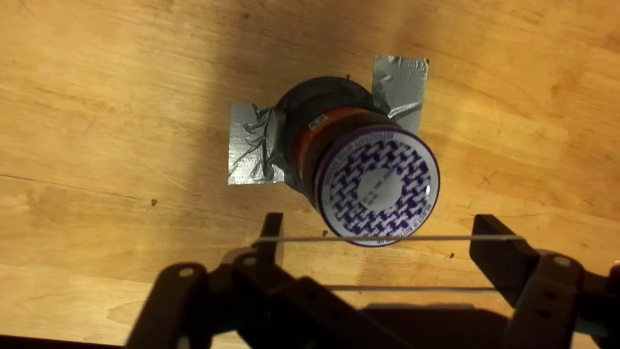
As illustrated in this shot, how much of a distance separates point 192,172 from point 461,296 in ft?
1.008

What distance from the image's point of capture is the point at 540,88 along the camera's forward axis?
1.080 feet

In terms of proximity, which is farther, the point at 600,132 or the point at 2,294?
the point at 600,132

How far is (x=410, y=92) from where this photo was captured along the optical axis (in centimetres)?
30.9

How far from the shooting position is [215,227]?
315 millimetres

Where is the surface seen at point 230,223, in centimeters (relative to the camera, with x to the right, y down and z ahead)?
(-7.3, 4.2, 31.6)

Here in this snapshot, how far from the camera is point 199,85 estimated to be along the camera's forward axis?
279mm

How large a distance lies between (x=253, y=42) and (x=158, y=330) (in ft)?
0.781

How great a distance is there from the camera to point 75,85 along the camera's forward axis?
26.5 centimetres

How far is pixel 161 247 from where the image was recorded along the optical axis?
31.2 centimetres

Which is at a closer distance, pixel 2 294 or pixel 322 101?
pixel 322 101

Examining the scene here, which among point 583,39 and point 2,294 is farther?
point 583,39

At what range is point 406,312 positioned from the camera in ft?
0.310

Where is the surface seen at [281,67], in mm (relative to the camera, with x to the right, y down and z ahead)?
(-24, -87, 286)

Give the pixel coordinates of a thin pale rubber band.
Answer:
[300,239]

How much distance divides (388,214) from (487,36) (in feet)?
0.707

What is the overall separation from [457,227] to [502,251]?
23.6 centimetres

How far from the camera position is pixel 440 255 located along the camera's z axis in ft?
1.197
